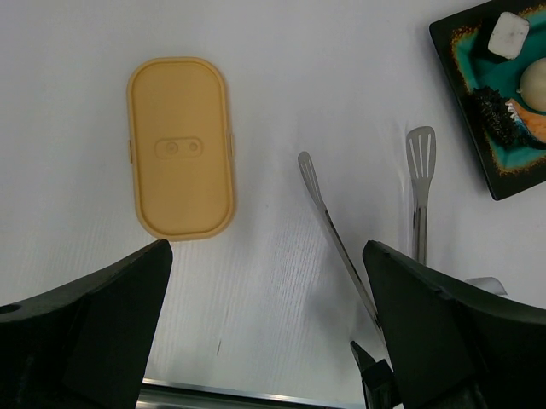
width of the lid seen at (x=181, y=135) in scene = 10.1 cm
